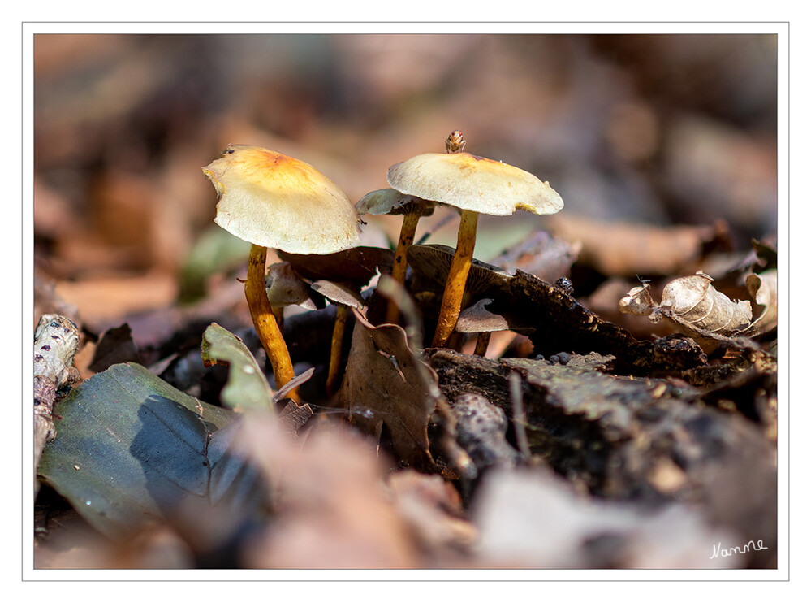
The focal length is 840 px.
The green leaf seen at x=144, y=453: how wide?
4.4 centimetres
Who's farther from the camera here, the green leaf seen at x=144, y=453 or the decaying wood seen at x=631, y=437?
the green leaf
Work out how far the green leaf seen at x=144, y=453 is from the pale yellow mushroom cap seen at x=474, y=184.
9.1 centimetres
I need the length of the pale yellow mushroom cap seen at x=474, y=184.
3.8 centimetres
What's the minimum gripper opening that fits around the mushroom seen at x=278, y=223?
3.1 centimetres
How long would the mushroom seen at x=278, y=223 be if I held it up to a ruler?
5.5 centimetres
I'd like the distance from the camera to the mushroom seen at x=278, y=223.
18.1 centimetres
